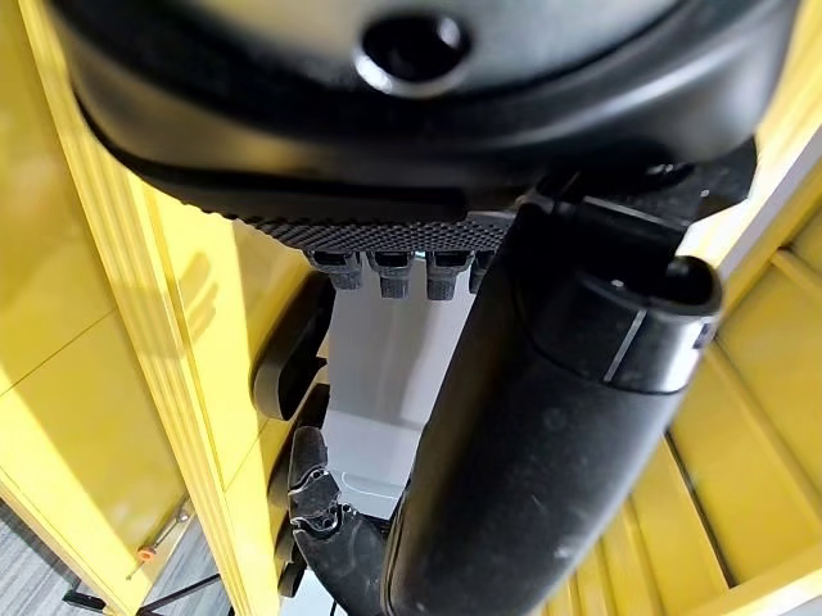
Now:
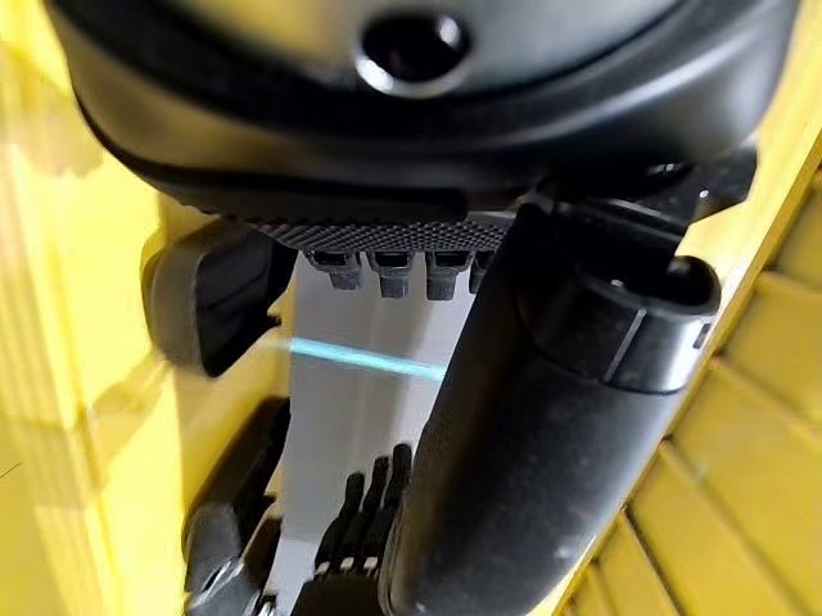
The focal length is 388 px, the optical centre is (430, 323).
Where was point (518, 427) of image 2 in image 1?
on the gripper
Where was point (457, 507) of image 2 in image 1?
on the gripper
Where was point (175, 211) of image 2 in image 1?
hidden
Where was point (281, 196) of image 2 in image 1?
on the gripper
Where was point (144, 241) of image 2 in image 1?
hidden
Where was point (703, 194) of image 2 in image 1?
on the gripper
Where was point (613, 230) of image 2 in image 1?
on the gripper
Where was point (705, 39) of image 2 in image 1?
on the gripper
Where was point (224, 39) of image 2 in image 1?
on the gripper
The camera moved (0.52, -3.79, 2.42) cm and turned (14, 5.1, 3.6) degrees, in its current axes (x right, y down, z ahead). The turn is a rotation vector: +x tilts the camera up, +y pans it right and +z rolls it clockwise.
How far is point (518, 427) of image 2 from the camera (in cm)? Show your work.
In image 1: it moves with the camera, so can't triangulate
Estimated depth ~ 7.2 cm
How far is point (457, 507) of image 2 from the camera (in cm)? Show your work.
In image 1: it moves with the camera, so can't triangulate
Estimated depth ~ 8.4 cm
